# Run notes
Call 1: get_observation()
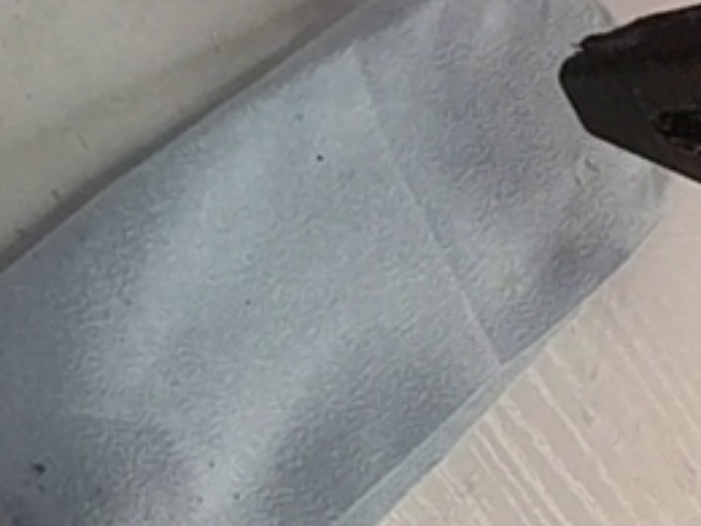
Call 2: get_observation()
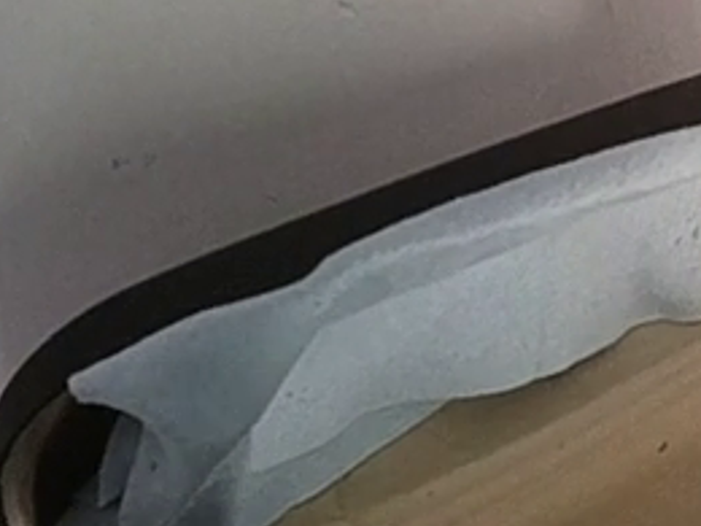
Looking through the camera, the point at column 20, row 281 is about 0.13 m away.
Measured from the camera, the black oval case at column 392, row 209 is 0.10 m away.
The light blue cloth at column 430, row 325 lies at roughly 0.12 m from the camera.
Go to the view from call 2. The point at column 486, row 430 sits 0.15 m from the camera.
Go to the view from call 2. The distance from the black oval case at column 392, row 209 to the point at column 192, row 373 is 0.03 m.
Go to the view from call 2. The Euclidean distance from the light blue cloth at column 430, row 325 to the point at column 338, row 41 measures 0.06 m.
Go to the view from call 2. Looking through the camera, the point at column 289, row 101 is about 0.15 m away.
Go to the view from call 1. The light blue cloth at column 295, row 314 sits 0.14 m from the camera.
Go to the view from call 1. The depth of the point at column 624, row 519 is 0.17 m.
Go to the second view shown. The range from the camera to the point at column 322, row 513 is 0.14 m.
